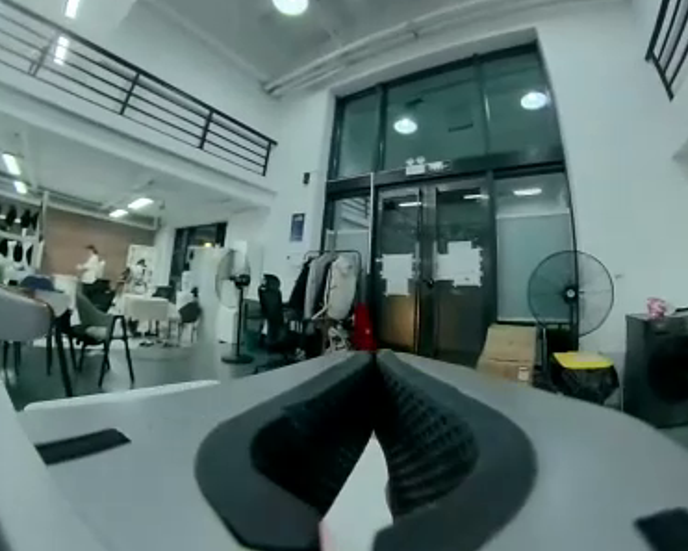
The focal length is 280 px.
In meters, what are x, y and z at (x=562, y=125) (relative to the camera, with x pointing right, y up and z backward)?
(2.776, 1.805, -2.611)

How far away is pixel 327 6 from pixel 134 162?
4.461 m

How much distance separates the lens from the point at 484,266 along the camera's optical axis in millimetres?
3501

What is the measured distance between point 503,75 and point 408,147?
79.32 inches

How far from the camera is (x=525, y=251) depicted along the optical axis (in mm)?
3215

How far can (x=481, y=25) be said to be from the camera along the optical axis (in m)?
3.126

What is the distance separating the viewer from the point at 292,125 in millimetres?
5520

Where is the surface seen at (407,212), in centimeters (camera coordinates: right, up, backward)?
(97.4, 96.1, -421.3)

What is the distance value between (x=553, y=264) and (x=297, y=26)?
256.63 inches

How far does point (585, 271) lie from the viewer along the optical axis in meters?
2.573

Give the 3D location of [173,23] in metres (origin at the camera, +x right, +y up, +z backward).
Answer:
(-3.403, 4.458, -3.612)

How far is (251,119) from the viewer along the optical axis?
5.260 m

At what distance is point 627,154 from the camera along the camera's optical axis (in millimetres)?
2150

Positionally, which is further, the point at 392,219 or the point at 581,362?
the point at 392,219

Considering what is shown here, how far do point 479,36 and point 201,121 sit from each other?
16.746 feet

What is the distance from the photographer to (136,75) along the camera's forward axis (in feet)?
10.972

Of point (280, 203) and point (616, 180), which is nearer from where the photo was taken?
point (616, 180)

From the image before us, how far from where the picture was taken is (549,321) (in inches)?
115.38

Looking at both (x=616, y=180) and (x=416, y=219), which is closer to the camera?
(x=616, y=180)

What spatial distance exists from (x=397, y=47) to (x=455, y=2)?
4.274ft

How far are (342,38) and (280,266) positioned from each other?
186.90 inches
